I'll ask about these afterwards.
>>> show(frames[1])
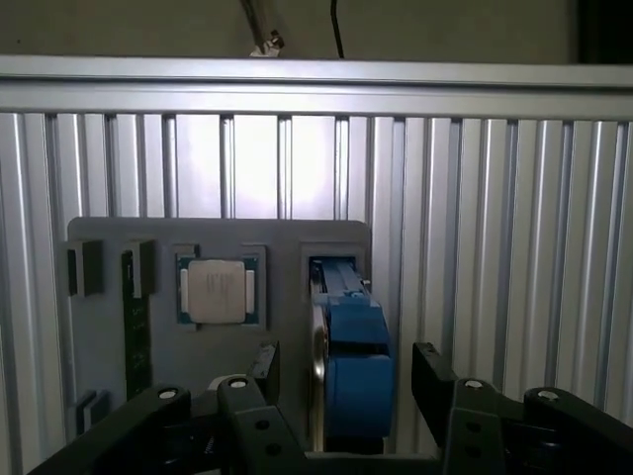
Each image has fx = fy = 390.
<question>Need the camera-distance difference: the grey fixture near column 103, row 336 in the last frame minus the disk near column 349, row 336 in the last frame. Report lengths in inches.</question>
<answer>6.0</answer>
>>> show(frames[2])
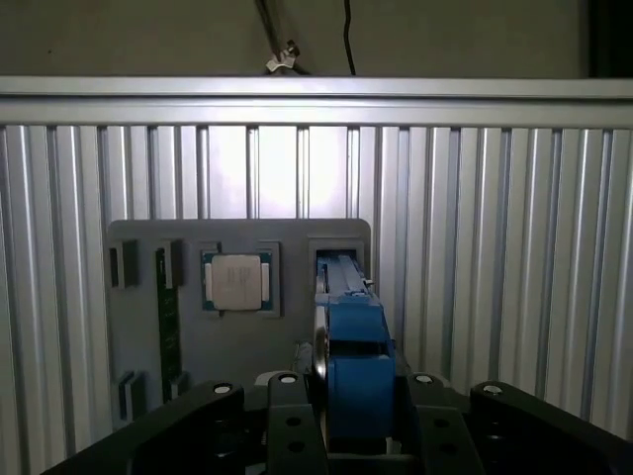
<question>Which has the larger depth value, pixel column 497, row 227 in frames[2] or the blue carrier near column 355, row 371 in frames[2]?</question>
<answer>pixel column 497, row 227 in frames[2]</answer>
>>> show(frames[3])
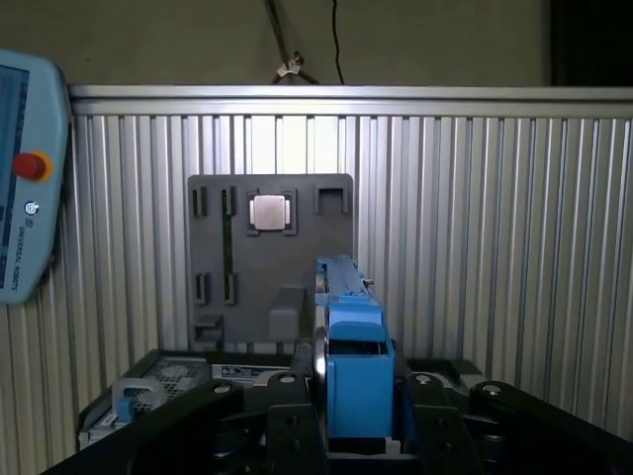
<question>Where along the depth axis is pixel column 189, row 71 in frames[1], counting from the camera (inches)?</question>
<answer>10.3</answer>
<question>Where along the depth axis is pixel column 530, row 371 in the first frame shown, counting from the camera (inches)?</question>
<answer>11.5</answer>
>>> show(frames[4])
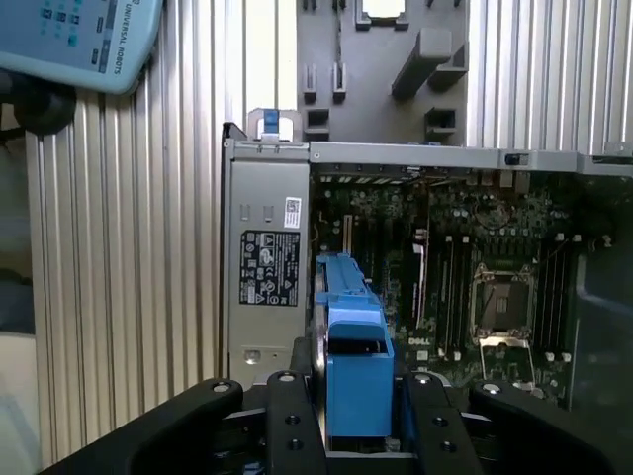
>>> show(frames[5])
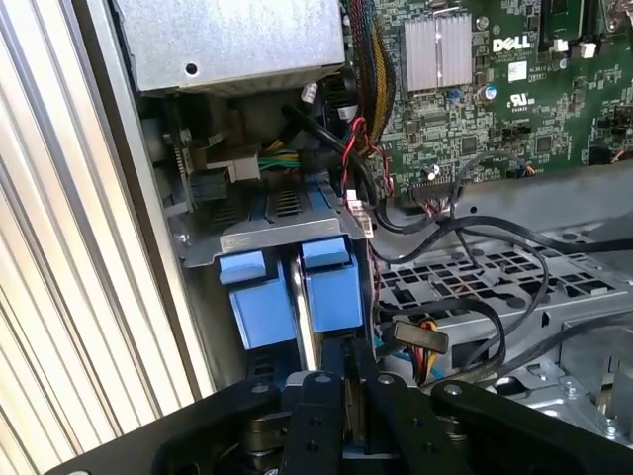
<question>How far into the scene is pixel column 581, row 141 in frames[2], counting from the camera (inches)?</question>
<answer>12.0</answer>
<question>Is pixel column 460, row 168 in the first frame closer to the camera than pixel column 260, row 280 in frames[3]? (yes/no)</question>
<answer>yes</answer>
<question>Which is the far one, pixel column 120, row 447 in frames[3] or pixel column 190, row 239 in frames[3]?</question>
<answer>pixel column 190, row 239 in frames[3]</answer>
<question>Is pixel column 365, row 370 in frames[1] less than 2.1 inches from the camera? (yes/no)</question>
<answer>no</answer>
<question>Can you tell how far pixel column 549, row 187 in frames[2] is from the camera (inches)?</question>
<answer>12.1</answer>
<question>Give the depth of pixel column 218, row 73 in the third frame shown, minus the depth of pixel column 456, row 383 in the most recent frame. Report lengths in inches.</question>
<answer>43.4</answer>
